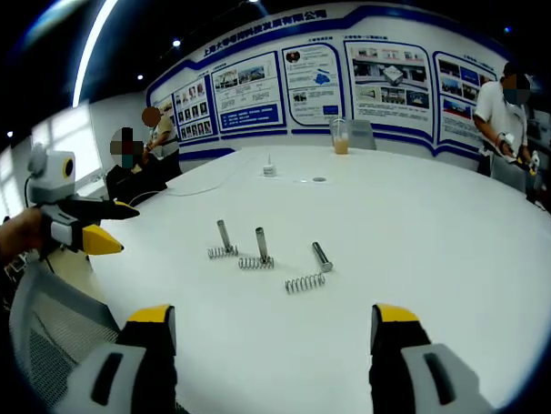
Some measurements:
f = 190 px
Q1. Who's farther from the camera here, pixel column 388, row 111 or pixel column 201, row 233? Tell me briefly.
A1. Looks like pixel column 388, row 111.

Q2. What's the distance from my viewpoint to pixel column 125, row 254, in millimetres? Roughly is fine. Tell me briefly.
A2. 330 millimeters.

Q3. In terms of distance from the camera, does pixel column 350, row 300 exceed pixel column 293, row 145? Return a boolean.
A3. false

